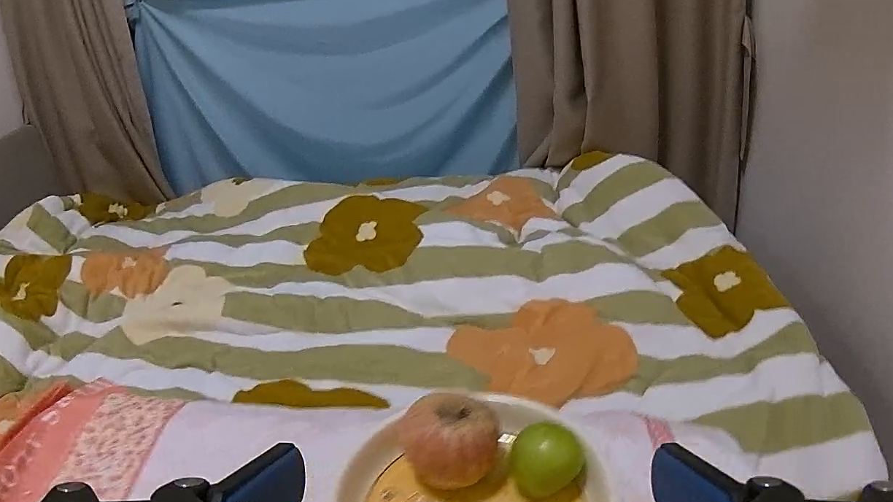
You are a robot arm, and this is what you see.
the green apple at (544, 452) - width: 5.2 centimeters
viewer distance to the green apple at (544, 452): 36.4 centimeters
